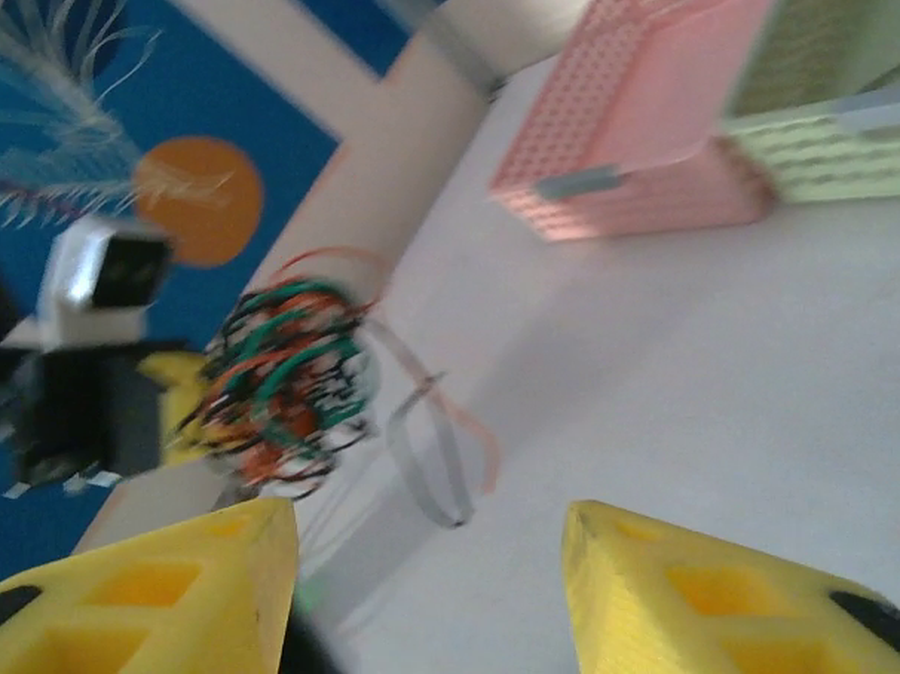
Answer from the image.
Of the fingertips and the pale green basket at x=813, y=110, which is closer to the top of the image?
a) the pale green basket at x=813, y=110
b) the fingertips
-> a)
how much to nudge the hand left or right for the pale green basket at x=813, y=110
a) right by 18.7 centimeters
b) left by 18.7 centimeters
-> a)
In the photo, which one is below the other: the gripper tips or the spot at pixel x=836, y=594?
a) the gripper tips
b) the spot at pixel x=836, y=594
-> b)
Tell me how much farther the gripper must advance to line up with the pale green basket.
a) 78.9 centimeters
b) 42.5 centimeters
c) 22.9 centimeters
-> c)
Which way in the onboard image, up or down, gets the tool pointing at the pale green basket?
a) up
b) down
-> a)
